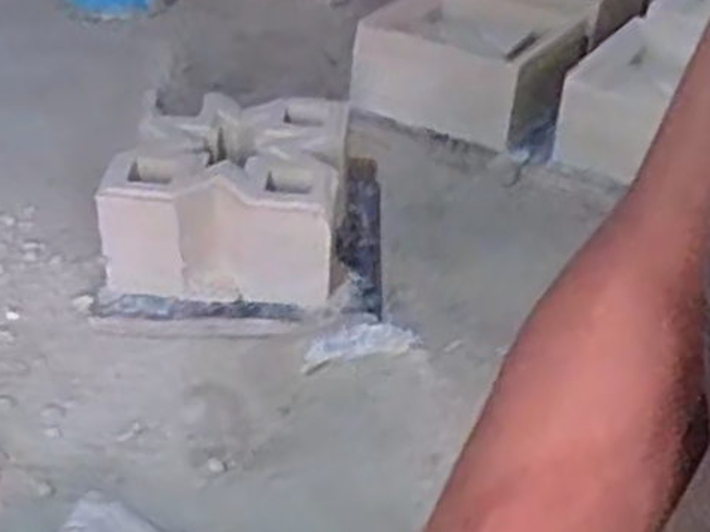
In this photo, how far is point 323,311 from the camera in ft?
2.973

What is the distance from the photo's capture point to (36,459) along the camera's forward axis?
766mm

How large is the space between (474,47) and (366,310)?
1.523 ft

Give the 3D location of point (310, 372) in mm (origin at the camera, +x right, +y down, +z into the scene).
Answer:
(-37, 88, 859)

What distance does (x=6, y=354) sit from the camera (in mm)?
846

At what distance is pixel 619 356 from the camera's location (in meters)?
0.349

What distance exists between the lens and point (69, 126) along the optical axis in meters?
1.178

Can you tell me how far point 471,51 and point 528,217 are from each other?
0.890ft

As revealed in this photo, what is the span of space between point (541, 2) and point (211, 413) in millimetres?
783

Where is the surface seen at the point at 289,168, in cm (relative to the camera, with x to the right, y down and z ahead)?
(-5.8, -8.7, 91.8)

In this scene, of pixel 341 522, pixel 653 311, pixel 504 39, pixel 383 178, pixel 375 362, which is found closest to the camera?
pixel 653 311

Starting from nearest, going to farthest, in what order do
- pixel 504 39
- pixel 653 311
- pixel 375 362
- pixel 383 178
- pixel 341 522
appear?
pixel 653 311
pixel 341 522
pixel 375 362
pixel 383 178
pixel 504 39

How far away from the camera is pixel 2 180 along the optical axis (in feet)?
3.498

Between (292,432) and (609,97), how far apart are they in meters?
0.583

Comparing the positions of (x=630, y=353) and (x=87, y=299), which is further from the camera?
(x=87, y=299)

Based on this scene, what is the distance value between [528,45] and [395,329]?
511mm

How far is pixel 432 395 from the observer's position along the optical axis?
0.855 meters

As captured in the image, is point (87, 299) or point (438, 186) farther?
point (438, 186)

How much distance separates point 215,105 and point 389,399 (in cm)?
36.8

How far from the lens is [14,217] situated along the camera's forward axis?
3.257ft

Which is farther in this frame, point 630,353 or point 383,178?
point 383,178

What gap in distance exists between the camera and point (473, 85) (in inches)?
47.74

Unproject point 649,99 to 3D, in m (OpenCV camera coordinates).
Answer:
(0.325, -0.185, 1.174)
